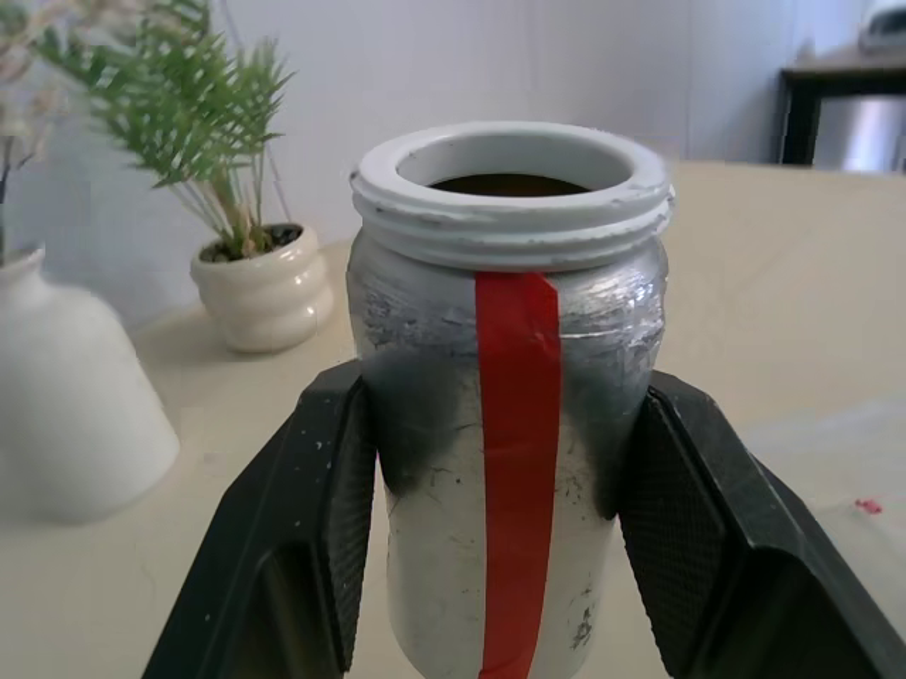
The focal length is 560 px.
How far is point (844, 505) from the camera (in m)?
0.234
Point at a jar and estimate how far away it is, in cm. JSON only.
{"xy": [507, 272], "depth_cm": 6.3}
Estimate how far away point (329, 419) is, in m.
0.073
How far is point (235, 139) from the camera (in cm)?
42.5
